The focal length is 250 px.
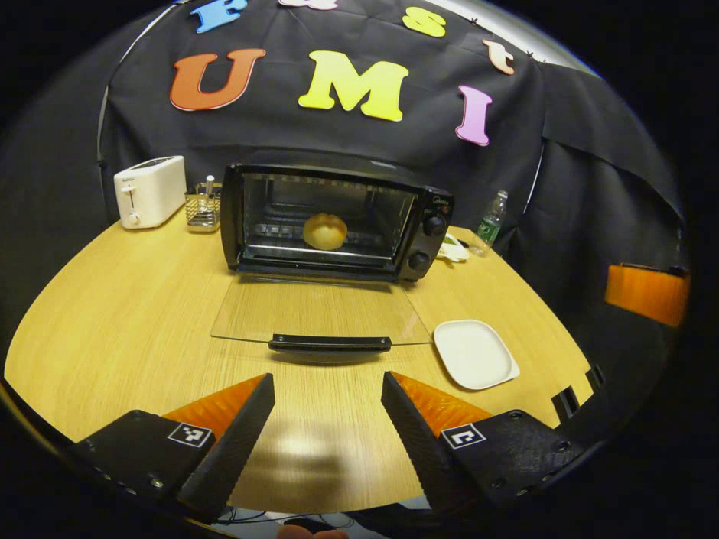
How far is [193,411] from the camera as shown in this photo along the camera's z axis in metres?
0.075

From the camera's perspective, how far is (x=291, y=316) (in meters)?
0.314

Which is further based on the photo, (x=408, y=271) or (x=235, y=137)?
(x=235, y=137)

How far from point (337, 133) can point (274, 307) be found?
638mm

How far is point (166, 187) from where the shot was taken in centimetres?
41.1

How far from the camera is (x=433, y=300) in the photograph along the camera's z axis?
1.348ft

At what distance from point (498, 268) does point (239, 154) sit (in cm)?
84.0

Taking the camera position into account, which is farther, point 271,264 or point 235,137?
point 235,137

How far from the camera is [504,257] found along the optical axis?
3.472ft

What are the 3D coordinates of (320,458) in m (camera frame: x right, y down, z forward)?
(-0.030, 0.198, 0.159)

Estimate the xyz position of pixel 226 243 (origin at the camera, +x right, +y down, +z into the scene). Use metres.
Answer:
(-0.196, -0.045, 0.321)

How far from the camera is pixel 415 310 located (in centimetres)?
37.9

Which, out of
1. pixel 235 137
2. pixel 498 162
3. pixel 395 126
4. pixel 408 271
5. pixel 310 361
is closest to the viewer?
pixel 310 361

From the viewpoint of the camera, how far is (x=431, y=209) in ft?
1.108

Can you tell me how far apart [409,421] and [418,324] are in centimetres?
26.6

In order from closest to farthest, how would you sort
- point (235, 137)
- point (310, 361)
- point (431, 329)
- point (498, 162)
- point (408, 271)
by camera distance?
point (310, 361) < point (431, 329) < point (408, 271) < point (235, 137) < point (498, 162)

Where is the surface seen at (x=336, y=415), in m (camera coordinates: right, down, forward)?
(-0.019, 0.168, 0.206)

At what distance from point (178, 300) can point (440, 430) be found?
0.358m

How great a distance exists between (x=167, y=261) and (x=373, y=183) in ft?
1.245

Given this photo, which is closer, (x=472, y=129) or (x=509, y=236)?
(x=472, y=129)

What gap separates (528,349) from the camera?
33.9 cm

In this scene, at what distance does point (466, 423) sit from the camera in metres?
0.080

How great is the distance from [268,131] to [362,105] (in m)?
0.310
